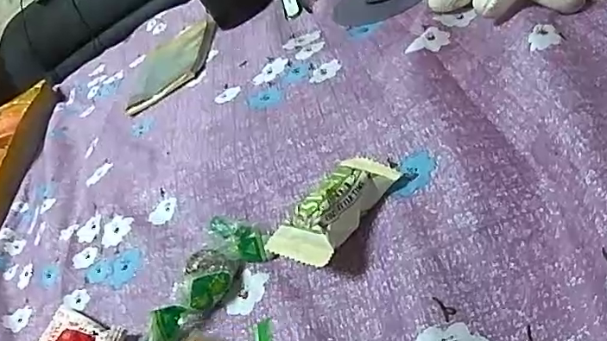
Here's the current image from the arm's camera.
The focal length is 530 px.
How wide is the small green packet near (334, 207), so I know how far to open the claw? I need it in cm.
2.3
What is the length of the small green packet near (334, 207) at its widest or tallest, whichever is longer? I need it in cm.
5.2
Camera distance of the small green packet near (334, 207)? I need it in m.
0.199
